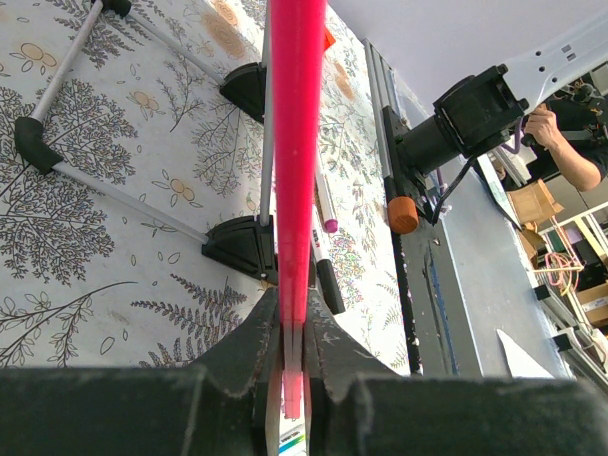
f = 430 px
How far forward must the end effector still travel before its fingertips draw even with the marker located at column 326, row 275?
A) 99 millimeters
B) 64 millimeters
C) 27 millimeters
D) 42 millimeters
A) 99 millimeters
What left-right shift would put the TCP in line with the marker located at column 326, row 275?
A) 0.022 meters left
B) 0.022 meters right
B) 0.022 meters right
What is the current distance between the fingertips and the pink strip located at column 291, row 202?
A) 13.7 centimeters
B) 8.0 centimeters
B) 8.0 centimeters
